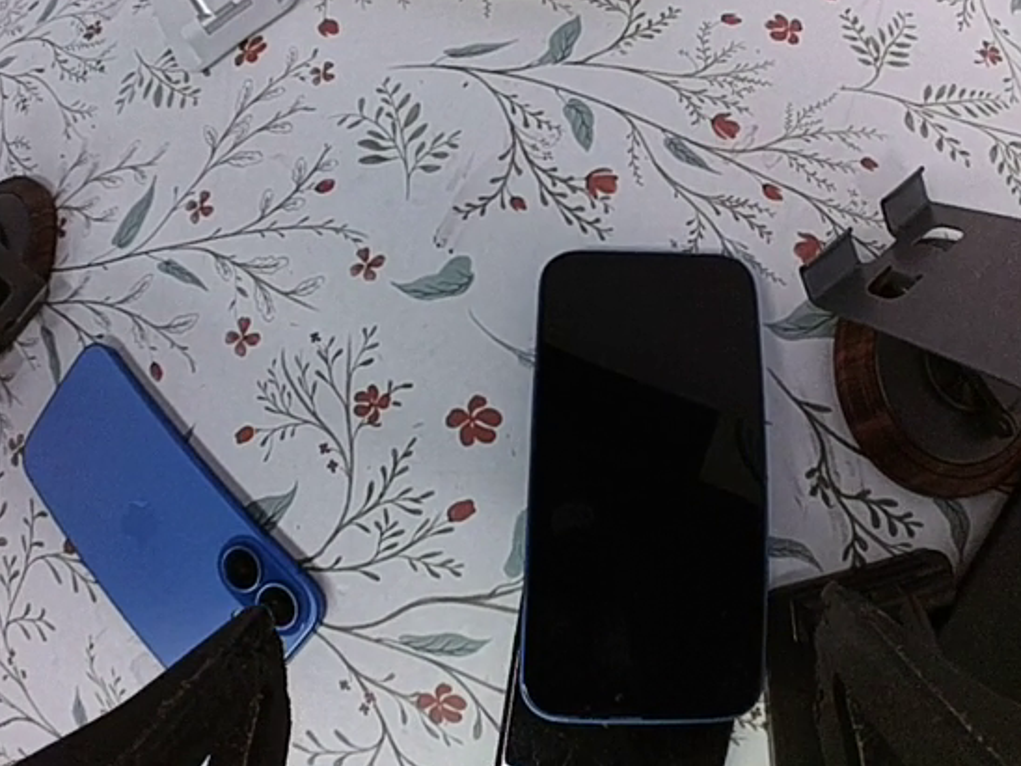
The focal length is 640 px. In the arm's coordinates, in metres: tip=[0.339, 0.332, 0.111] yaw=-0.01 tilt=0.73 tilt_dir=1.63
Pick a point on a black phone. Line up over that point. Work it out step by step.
Black phone: at (645, 584)
Going straight down, the gripper lands at: (568, 581)
Error right in the picture ≈ 0.021 m
Error up in the picture ≈ -0.002 m
Picture right, in the arm's axes = (cos(yaw), sin(yaw)) = (cos(-0.01), sin(-0.01)) = (1.000, -0.010)
Picture up, in the arm's axes = (-sin(yaw), cos(yaw)) = (0.010, 1.000)
Move = error right * picture right + error up * picture up = 0.021 * (1.000, -0.010) + (-0.002) * (0.010, 1.000) = (0.021, -0.002) m
New position = tip + move = (0.339, 0.332) + (0.021, -0.002) = (0.360, 0.330) m
Length of the move = sqrt(0.021^2 + (-0.002)^2) = 0.021 m
Already lined up (within 0.02 m)? 0.021 >= 0.02, so no
